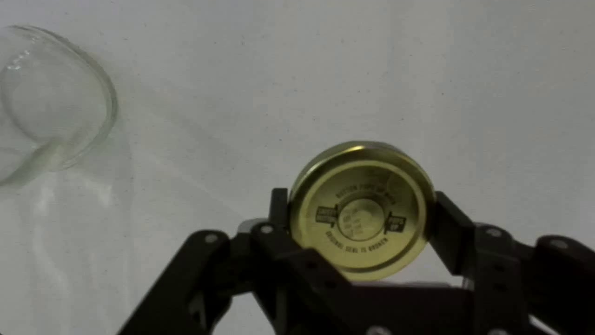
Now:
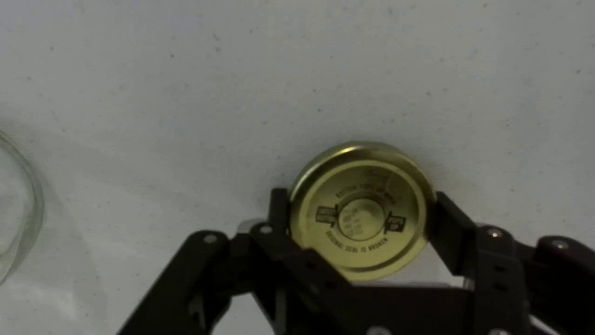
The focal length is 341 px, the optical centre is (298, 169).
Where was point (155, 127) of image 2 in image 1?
[196, 83]
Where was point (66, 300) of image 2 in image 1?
[105, 191]
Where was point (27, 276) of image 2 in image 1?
[84, 169]
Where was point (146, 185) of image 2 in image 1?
[181, 119]
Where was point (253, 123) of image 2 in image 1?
[256, 93]
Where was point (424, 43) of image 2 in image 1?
[361, 65]
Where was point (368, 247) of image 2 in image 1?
moved
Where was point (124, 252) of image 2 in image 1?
[155, 163]
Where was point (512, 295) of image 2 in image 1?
on the gripper
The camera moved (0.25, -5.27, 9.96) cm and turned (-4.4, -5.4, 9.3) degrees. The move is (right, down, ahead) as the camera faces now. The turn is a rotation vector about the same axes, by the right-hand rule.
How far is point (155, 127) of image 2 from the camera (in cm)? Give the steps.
In image 1: (196, 83)
Lens distortion: small
Without the rotation = (196, 83) rotated by (4.4, 5.4, -9.3) degrees = (214, 72)
Parallax in x = 214 − 155 = 59 px
Pixels from centre = 214 − 298 = -84 px
Depth = (focal length × move right − pixels from centre × move ahead) ÷ parallax = (341 × 0.25 − (-84) × 9.96) ÷ 59 = (85.25 − (-836.64)) ÷ 59 = 921.89 ÷ 59 = 15.6 cm
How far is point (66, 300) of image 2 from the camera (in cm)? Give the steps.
In image 1: (105, 191)
Lens distortion: small
Without the rotation = (105, 191) rotated by (4.4, 5.4, -9.3) degrees = (150, 191)
Parallax in y = 191 − 300 = -109 px
Pixels from centre = 191 − 169 = 22 px
Depth = (focal length × move down − pixels from centre × move ahead) ÷ parallax = (341 × (-5.27) − 22 × 9.96) ÷ (-109) = (-1797.07 − 219.12) ÷ (-109) = -2016.19 ÷ (-109) = 18.5 cm
